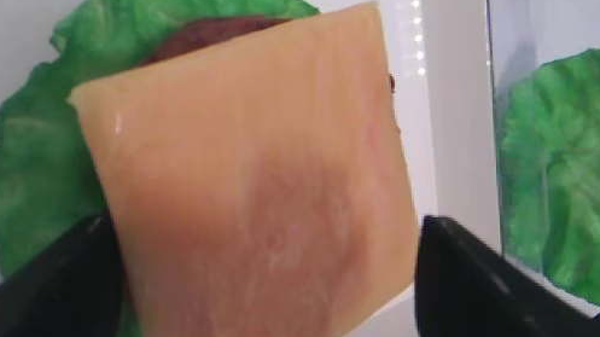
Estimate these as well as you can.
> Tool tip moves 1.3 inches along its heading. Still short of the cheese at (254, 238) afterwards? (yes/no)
no
